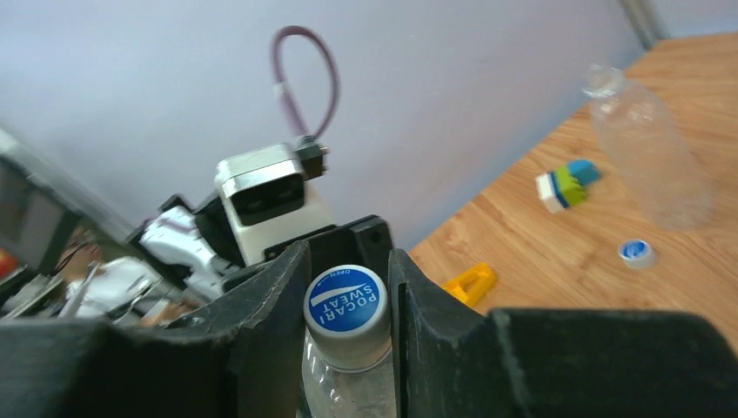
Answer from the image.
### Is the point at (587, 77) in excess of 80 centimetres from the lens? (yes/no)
no

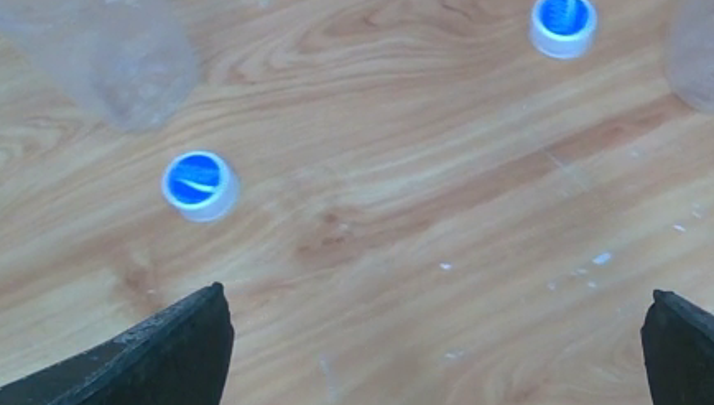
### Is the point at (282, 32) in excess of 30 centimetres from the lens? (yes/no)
yes

